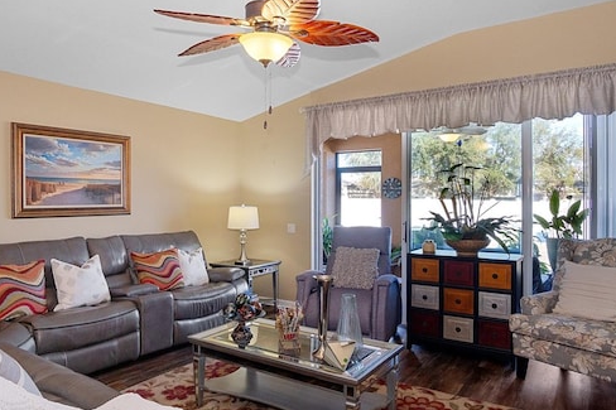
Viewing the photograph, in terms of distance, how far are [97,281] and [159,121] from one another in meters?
1.97

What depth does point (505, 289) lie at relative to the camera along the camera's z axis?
3.77 meters

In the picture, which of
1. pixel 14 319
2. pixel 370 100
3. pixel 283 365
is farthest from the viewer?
pixel 370 100

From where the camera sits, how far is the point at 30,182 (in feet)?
12.9

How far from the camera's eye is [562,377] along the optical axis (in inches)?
136

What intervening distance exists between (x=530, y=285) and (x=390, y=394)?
6.92ft

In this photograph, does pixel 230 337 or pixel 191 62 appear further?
pixel 191 62

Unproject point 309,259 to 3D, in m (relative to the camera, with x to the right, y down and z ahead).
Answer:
(0.02, 0.64, 5.35)

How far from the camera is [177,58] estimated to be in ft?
13.6

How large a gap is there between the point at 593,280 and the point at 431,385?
1454mm

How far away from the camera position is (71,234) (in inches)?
167

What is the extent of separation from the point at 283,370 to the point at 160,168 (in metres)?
3.16

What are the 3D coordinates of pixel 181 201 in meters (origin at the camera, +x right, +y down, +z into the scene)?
(-1.47, -0.05, 5.23)

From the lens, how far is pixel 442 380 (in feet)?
11.3

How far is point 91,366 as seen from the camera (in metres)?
3.35

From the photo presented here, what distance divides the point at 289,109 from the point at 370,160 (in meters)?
1.38

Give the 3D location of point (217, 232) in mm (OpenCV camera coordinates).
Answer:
(-1139, 347, 5720)

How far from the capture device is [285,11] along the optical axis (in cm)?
210

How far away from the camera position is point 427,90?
4401mm

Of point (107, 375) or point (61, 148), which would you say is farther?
point (61, 148)

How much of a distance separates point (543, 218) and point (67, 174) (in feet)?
14.3

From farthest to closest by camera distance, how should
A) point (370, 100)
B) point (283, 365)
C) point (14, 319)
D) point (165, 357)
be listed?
point (370, 100) > point (165, 357) > point (14, 319) > point (283, 365)
